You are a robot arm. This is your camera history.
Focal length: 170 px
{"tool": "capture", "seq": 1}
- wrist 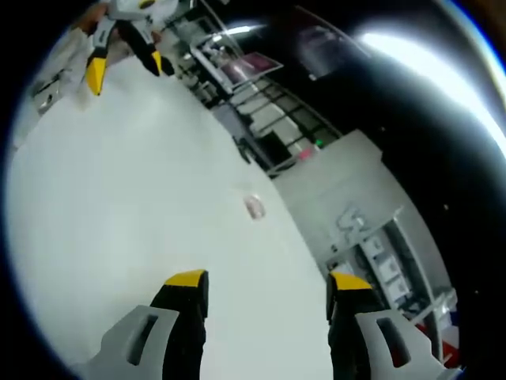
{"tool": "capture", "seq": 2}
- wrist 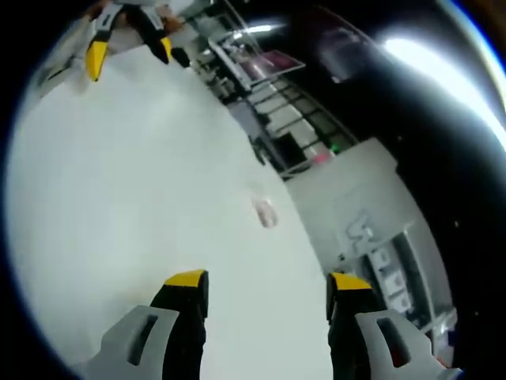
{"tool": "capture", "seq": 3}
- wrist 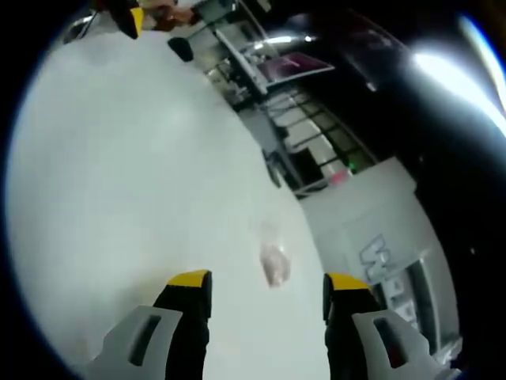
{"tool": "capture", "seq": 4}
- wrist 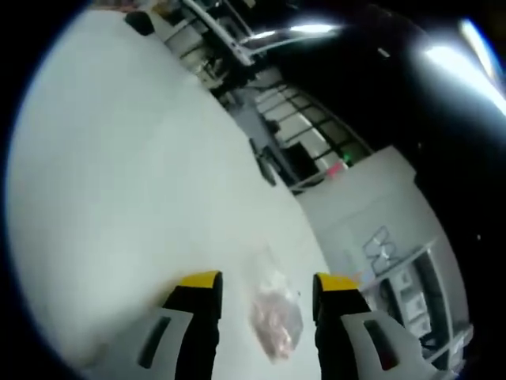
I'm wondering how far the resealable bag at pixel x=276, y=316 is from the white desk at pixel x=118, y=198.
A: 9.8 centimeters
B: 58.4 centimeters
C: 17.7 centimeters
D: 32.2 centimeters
C
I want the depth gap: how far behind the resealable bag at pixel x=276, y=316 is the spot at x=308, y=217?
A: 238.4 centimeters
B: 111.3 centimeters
A
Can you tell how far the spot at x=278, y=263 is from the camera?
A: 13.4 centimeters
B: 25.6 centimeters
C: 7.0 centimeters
B
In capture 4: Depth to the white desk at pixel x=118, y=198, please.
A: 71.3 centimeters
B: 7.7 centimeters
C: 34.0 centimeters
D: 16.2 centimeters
B
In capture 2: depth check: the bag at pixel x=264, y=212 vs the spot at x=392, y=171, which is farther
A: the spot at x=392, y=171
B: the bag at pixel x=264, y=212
A
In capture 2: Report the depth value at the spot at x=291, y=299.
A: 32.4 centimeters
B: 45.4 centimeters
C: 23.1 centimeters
A
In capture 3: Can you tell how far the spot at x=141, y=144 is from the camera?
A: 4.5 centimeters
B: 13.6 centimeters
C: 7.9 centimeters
B
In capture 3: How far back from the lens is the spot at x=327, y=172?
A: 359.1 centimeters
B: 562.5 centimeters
A
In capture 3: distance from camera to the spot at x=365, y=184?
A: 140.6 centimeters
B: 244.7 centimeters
B
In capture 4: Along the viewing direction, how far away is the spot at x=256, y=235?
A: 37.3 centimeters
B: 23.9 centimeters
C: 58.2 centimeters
B
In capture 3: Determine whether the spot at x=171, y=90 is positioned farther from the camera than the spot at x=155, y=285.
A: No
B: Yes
B
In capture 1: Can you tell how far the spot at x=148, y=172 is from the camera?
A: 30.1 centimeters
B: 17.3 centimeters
B
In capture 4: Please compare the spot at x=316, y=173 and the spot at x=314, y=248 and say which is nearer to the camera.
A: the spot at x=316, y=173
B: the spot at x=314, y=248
B
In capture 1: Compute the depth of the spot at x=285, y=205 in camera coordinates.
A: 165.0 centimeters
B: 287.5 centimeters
B
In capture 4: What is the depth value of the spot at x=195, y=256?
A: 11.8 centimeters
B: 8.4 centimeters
A
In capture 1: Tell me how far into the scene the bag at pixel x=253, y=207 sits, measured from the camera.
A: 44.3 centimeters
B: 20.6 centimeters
A
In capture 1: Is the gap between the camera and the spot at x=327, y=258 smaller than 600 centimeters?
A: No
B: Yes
B
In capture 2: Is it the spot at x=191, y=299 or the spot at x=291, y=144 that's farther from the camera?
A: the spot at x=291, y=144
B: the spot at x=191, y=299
A
